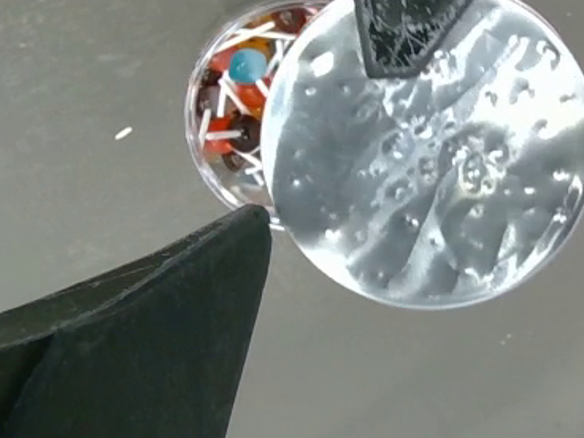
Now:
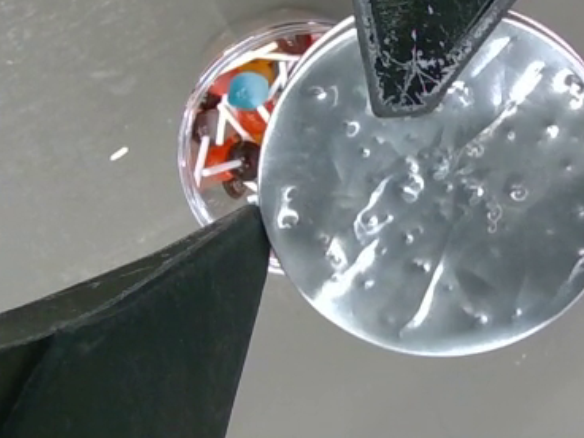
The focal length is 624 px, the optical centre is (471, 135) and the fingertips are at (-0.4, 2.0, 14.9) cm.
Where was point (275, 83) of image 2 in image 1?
[272, 60]
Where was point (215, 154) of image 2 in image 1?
[216, 125]
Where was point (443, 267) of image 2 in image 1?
[430, 222]
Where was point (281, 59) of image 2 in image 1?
[278, 38]
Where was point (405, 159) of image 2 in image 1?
[394, 119]
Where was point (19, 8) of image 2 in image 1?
out of view
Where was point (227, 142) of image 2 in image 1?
[227, 115]
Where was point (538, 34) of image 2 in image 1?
[515, 6]
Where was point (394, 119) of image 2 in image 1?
[385, 80]
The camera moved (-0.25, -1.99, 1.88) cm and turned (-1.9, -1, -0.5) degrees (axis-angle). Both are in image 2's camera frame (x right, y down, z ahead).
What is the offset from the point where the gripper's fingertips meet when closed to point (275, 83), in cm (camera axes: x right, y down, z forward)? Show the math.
Match in image 1: (272, 60)
Lens distortion: small
Without the rotation = (272, 60) rotated by (1.9, 1, 0.5) degrees = (284, 38)
Disparity in y = 38 - 83 = -45 px
Pixels from centre = 38 - 135 = -97 px
Depth = (focal length * move down - pixels from centre * move ahead) / disparity = (624 * (-1.99) - (-97) * 1.88) / (-45) = (-1241.76 - (-182.36)) / (-45) = -1059.4 / (-45) = 23.5 cm
Right of the camera = (x - centre x) * depth / focal length = (275 - 471) * 23.5 / 624 = -7.4 cm
Down from the camera = (y - centre y) * depth / focal length = (83 - 135) * 23.5 / 624 = -2.0 cm
From the fingertips = (right, down, depth) - fingertips = (-7.4, -2.0, 23.5) - (-0.4, 2.0, 14.9) = (-7.0, -4.0, 8.6) cm
Would closing now pinch that exact spot? no
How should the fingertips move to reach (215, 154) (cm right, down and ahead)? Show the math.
Match in image 1: (216, 125)
Lens distortion: small
Without the rotation = (216, 125) rotated by (1.9, 1, 0.5) degrees = (229, 102)
Disparity in y = 102 - 154 = -52 px
Pixels from centre = 102 - 135 = -33 px
Depth = (focal length * move down - pixels from centre * move ahead) / disparity = (624 * (-1.99) - (-33) * 1.88) / (-52) = (-1241.76 - (-62.04)) / (-52) = -1179.72 / (-52) = 22.7 cm
Right of the camera = (x - centre x) * depth / focal length = (215 - 471) * 22.7 / 624 = -9.3 cm
Down from the camera = (y - centre y) * depth / focal length = (154 - 135) * 22.7 / 624 = 0.7 cm
From the fingertips = (right, down, depth) - fingertips = (-9.3, 0.7, 22.7) - (-0.4, 2.0, 14.9) = (-8.9, -1.3, 7.8) cm
Would closing now pinch that exact spot? no
